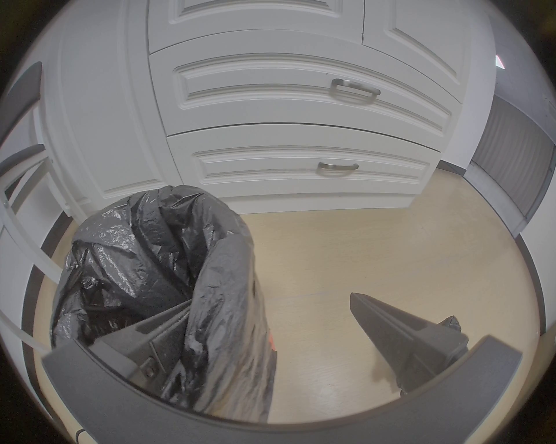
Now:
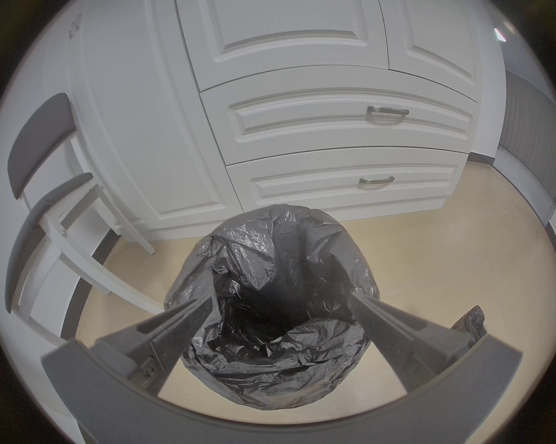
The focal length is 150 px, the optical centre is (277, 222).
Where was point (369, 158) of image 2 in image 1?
[331, 139]
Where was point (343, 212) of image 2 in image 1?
[299, 201]
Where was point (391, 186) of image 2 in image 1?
[355, 176]
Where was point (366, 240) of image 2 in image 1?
[323, 233]
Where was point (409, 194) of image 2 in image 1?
[375, 187]
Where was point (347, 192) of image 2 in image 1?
[304, 177]
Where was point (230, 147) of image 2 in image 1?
[172, 114]
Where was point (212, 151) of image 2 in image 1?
[154, 119]
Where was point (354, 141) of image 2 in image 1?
[314, 117]
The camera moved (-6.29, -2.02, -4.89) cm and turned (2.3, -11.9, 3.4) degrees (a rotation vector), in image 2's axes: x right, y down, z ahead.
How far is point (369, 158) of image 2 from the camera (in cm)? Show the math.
Match in image 1: (331, 139)
Lens distortion: too large to triangulate
Estimated depth ≈ 32.7 cm
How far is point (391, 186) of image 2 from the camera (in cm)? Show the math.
Match in image 1: (355, 176)
Lens distortion: too large to triangulate
Estimated depth ≈ 38.0 cm
